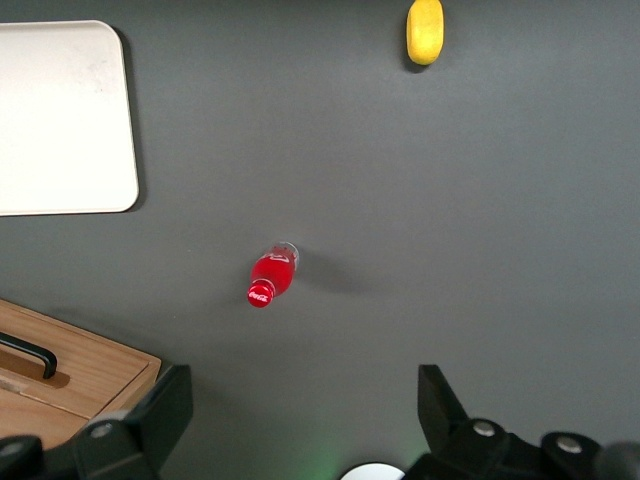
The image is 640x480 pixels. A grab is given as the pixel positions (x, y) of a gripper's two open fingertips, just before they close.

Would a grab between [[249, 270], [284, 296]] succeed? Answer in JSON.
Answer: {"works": true}

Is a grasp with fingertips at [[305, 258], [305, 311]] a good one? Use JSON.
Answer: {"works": false, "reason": "misses"}

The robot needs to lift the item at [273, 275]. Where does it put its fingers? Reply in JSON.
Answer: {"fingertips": [[239, 276], [290, 294]]}

